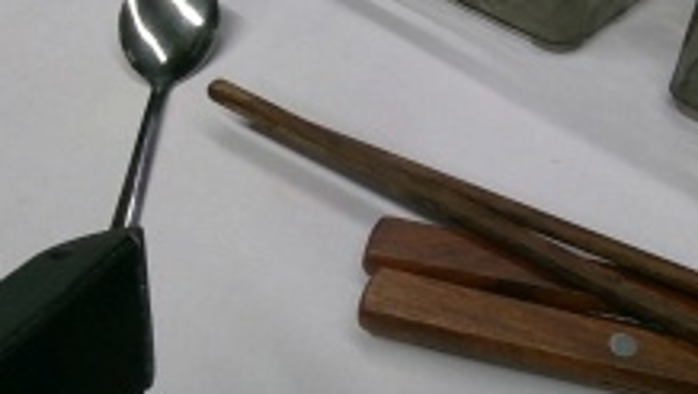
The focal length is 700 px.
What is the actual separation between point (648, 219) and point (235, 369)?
11.6cm

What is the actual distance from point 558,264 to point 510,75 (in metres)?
0.09

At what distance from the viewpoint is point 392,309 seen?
16.3cm

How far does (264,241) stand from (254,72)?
0.08 meters

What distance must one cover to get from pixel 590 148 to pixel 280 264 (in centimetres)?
10.0

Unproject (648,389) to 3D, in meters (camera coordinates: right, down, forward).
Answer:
(0.066, 0.043, 0.148)

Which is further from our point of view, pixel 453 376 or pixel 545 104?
pixel 545 104

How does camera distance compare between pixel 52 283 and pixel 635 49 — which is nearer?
pixel 52 283

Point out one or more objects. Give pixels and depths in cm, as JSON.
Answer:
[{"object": "wood-handled knife", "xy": [533, 334], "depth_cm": 15.5}]

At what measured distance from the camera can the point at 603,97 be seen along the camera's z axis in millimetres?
223

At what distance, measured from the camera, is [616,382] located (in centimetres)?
15.0

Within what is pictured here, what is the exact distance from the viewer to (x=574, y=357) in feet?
0.49

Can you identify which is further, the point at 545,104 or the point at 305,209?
the point at 545,104

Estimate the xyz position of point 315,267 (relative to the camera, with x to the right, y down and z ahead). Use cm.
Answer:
(-0.8, 1.9, 18.6)

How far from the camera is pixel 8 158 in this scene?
0.23 metres

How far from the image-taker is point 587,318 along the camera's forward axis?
0.514 feet

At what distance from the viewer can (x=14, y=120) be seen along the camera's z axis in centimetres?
24.2

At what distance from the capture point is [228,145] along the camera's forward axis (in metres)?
0.22
